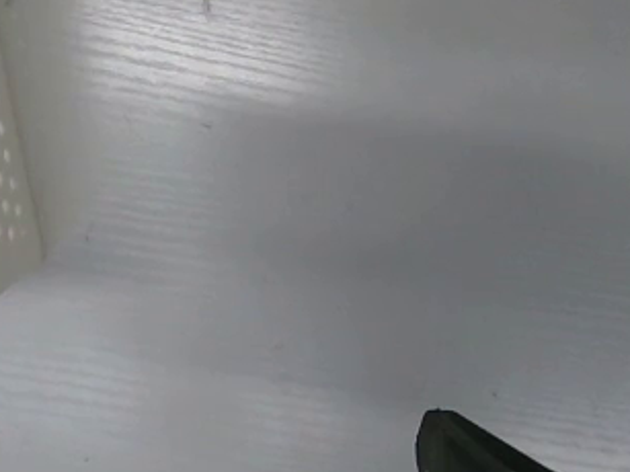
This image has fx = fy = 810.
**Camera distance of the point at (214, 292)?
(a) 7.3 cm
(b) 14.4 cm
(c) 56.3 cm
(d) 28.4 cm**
(d) 28.4 cm

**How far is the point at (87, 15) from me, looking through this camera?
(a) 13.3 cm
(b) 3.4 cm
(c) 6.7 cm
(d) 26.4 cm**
(d) 26.4 cm

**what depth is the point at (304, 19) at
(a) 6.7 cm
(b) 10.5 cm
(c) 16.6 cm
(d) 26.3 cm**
(d) 26.3 cm

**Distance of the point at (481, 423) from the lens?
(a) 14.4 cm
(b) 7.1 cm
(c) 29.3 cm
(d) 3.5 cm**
(c) 29.3 cm

